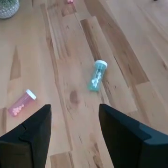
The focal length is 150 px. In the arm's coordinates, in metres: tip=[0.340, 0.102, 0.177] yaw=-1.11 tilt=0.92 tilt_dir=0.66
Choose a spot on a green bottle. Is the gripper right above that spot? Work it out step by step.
Green bottle: at (97, 75)
Going straight down, the gripper lands at: (96, 147)
Gap right in the image ≈ 0.019 m
Gap up in the image ≈ 0.138 m
Image right, in the arm's axes = (cos(yaw), sin(yaw)) = (cos(-1.11), sin(-1.11)) = (0.445, -0.896)
Image up, in the arm's axes = (-sin(yaw), cos(yaw)) = (0.896, 0.445)
Move = gap right × image right + gap up × image up = 0.019 × (0.445, -0.896) + 0.138 × (0.896, 0.445) = (0.132, 0.044) m
Goal = tip + move = (0.340, 0.102) + (0.132, 0.044) = (0.472, 0.146) m
Length of the move = √(0.132² + 0.044²) = 0.139 m
Lined up (within 0.02 m)? 0.139 ≥ 0.02, so no
